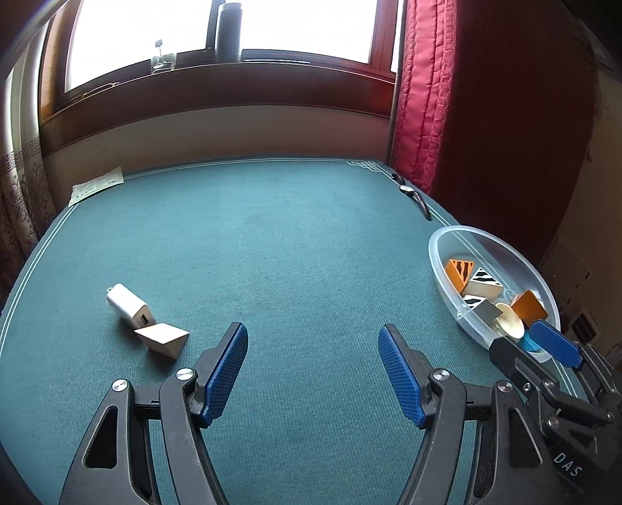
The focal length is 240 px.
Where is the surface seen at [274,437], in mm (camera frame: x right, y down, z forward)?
(-24, 114, 125)

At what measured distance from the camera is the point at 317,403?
0.147 m

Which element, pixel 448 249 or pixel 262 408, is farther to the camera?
pixel 448 249

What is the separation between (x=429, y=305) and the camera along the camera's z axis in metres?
0.227

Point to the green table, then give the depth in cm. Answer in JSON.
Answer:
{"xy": [295, 248], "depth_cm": 27.0}

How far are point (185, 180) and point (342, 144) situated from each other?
411 mm

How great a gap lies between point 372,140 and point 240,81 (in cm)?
38.6

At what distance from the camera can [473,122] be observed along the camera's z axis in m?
0.349

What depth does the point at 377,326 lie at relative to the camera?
202 mm

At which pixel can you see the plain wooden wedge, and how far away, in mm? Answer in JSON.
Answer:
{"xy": [163, 340], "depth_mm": 141}

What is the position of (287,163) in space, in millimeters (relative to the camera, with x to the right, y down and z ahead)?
(-50, -211, 476)

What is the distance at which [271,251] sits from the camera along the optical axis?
10.28 inches

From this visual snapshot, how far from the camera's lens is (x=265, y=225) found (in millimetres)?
298

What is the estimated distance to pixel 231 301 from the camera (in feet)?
0.673

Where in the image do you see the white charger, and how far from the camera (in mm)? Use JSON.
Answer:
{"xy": [130, 308], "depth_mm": 147}

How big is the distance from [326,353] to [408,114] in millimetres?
539

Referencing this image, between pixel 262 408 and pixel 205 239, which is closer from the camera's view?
pixel 262 408

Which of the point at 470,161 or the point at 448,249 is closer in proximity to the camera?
the point at 448,249

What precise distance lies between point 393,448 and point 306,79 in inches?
26.22

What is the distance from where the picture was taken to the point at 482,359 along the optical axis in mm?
178
